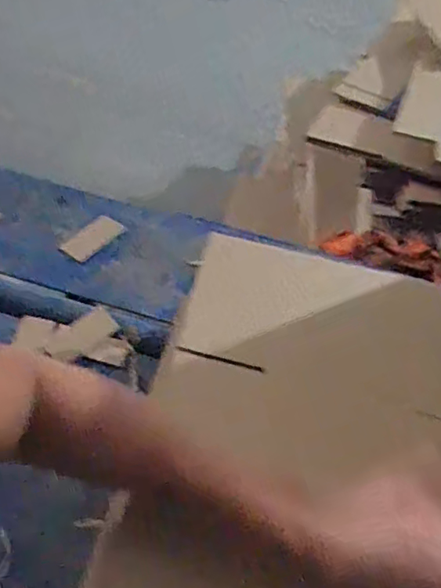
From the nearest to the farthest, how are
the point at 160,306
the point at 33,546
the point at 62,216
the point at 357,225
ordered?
the point at 33,546, the point at 160,306, the point at 62,216, the point at 357,225

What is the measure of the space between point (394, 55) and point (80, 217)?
117.7 centimetres

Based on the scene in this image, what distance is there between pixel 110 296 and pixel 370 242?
821mm

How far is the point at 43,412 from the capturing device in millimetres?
331

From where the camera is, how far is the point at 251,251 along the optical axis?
1.838ft

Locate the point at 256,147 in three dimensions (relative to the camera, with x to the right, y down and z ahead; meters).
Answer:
(0.117, -0.520, 2.159)

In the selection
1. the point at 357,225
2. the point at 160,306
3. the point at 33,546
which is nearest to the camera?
the point at 33,546

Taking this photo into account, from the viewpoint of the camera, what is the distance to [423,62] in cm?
155.7

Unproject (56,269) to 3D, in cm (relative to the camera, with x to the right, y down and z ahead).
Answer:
(-19.5, -2.9, 66.1)

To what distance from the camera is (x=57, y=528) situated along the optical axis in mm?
459

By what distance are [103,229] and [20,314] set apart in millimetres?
153

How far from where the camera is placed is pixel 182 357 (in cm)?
47.8

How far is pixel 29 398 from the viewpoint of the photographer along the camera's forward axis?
327 mm

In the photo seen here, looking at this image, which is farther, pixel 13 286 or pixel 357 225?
pixel 357 225

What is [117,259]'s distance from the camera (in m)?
0.68

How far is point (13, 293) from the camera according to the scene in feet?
2.08

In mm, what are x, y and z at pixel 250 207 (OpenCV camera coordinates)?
(86, -270, 1894)

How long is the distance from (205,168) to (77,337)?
158.6 cm

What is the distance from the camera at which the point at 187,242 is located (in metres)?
0.67

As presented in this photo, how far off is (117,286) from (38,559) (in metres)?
0.32

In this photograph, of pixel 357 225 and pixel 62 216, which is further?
pixel 357 225

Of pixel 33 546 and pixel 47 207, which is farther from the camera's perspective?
pixel 47 207
